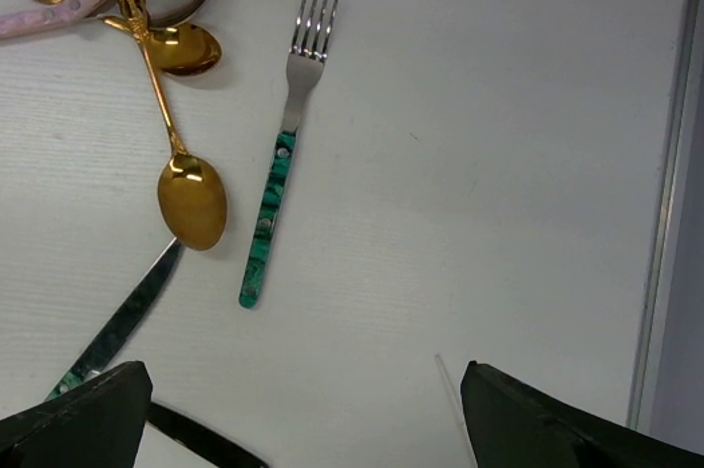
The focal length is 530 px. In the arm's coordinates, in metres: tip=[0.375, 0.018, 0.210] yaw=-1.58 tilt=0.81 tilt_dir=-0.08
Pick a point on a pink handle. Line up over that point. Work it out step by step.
Pink handle: at (16, 24)
Spot straight below the gripper: (283, 317)
Error right in the image ≈ -0.167 m
Error up in the image ≈ 0.185 m
Image right, in the arm's axes = (cos(yaw), sin(yaw)) = (cos(-1.58), sin(-1.58)) = (-0.009, -1.000)
Image up, in the arm's axes = (-sin(yaw), cos(yaw)) = (1.000, -0.009)
Move = error right * image right + error up * image up = -0.167 * (-0.009, -1.000) + 0.185 * (1.000, -0.009) = (0.187, 0.165) m
New position = tip + move = (0.375, 0.018) + (0.187, 0.165) = (0.562, 0.183) m
Distance to move = sqrt(0.187^2 + 0.165^2) = 0.249 m
Lined up already (within 0.02 m)? 0.249 >= 0.02, so no
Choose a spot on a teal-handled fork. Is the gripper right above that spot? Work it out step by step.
Teal-handled fork: at (313, 24)
Spot straight below the gripper: (283, 317)
Error right in the image ≈ 0.021 m
Error up in the image ≈ 0.192 m
Image right, in the arm's axes = (cos(yaw), sin(yaw)) = (cos(-1.58), sin(-1.58)) = (-0.009, -1.000)
Image up, in the arm's axes = (-sin(yaw), cos(yaw)) = (1.000, -0.009)
Move = error right * image right + error up * image up = 0.021 * (-0.009, -1.000) + 0.192 * (1.000, -0.009) = (0.192, -0.023) m
New position = tip + move = (0.375, 0.018) + (0.192, -0.023) = (0.567, -0.005) m
Distance to move = sqrt(0.192^2 + (-0.023)^2) = 0.193 m
Lined up (within 0.02 m)? 0.193 >= 0.02, so no
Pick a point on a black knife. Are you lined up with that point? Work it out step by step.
Black knife: at (221, 452)
Spot straight below the gripper: (283, 317)
Error right in the image ≈ -0.042 m
Error up in the image ≈ -0.091 m
Image right, in the arm's axes = (cos(yaw), sin(yaw)) = (cos(-1.58), sin(-1.58)) = (-0.009, -1.000)
Image up, in the arm's axes = (-sin(yaw), cos(yaw)) = (1.000, -0.009)
Move = error right * image right + error up * image up = -0.042 * (-0.009, -1.000) + (-0.091) * (1.000, -0.009) = (-0.091, 0.043) m
New position = tip + move = (0.375, 0.018) + (-0.091, 0.043) = (0.284, 0.061) m
Distance to move = sqrt((-0.091)^2 + 0.043^2) = 0.101 m
Lined up (within 0.02 m)? 0.101 >= 0.02, so no
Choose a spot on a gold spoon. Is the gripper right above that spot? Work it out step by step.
Gold spoon: at (192, 194)
Spot straight below the gripper: (283, 317)
Error right in the image ≈ -0.057 m
Error up in the image ≈ 0.078 m
Image right, in the arm's axes = (cos(yaw), sin(yaw)) = (cos(-1.58), sin(-1.58)) = (-0.009, -1.000)
Image up, in the arm's axes = (-sin(yaw), cos(yaw)) = (1.000, -0.009)
Move = error right * image right + error up * image up = -0.057 * (-0.009, -1.000) + 0.078 * (1.000, -0.009) = (0.079, 0.056) m
New position = tip + move = (0.375, 0.018) + (0.079, 0.056) = (0.454, 0.074) m
Distance to move = sqrt(0.079^2 + 0.056^2) = 0.097 m
Lined up (within 0.02 m)? 0.097 >= 0.02, so no
